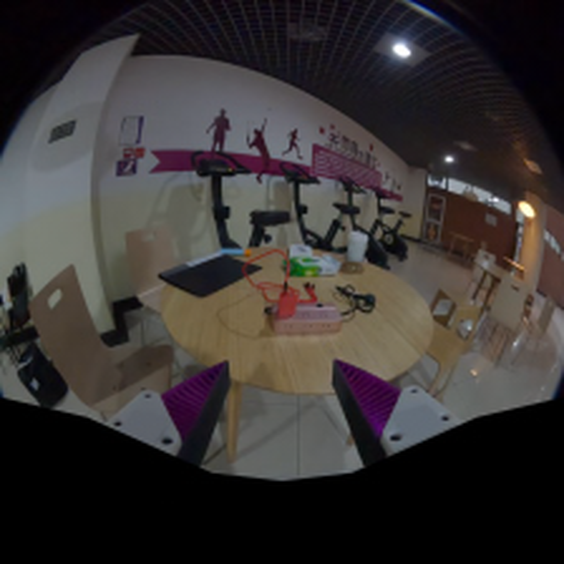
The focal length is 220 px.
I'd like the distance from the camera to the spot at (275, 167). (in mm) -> 2488
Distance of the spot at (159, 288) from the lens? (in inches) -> 53.5
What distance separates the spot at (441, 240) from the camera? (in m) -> 5.840
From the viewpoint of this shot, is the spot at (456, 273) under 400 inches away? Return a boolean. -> true
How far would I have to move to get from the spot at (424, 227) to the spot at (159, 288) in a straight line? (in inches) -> 302.2
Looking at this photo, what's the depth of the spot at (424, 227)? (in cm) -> 619.0
